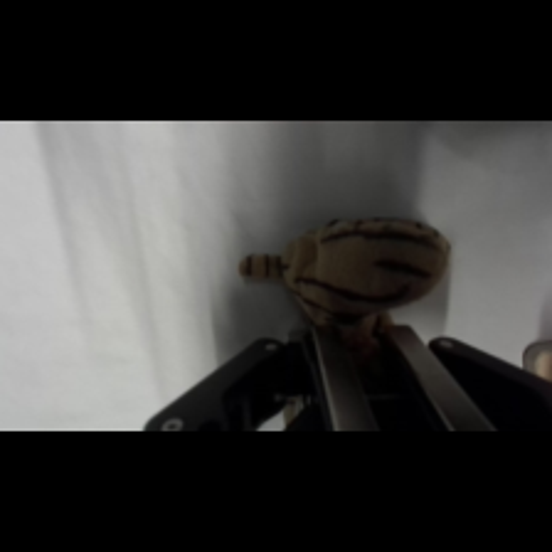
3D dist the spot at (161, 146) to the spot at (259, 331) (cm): 12
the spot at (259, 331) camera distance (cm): 18
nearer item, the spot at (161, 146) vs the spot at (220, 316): spot at (161, 146)
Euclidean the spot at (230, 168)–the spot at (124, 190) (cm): 6
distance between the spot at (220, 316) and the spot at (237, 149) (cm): 10
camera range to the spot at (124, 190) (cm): 16
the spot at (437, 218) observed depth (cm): 16
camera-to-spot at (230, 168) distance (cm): 16
